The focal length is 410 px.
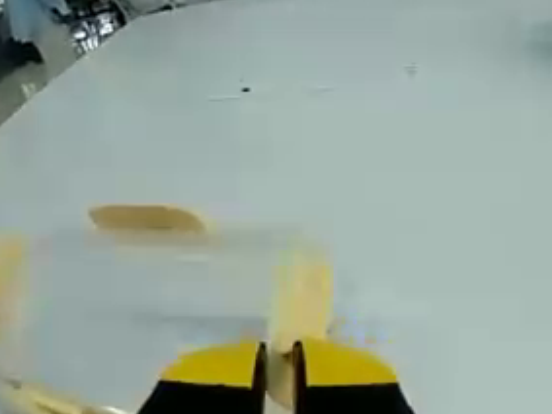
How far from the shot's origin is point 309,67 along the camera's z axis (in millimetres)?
534

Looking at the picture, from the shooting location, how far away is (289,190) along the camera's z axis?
34.5 centimetres

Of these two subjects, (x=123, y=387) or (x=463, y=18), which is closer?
(x=123, y=387)

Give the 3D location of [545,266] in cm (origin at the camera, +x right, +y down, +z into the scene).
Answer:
(17.7, 4.7, 23.0)

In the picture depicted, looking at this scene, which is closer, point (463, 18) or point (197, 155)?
point (197, 155)

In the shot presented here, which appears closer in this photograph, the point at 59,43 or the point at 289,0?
the point at 289,0

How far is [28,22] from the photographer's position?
5.584ft

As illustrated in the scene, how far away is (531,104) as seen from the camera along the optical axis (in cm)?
36.9

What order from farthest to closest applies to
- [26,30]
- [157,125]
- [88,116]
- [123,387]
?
1. [26,30]
2. [88,116]
3. [157,125]
4. [123,387]

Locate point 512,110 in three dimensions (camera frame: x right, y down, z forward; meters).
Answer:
(0.248, -0.092, 0.370)

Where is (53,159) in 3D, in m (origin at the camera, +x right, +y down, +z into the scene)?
(-0.290, -0.053, 0.477)

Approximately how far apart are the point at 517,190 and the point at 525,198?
1.0 centimetres

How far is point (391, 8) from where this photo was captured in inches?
27.59

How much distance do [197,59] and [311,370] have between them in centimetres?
64.4

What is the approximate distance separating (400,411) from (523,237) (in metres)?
0.229

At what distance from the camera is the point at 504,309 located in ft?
0.714

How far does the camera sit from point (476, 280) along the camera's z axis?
23.8 cm

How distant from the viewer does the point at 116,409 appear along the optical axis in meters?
0.196

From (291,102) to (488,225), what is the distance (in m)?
0.276

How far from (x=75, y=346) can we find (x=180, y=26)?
82.3 cm

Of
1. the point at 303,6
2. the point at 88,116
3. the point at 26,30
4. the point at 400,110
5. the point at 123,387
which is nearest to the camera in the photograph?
the point at 123,387

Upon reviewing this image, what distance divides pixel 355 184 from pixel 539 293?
6.77 inches

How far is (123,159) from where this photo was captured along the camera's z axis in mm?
440
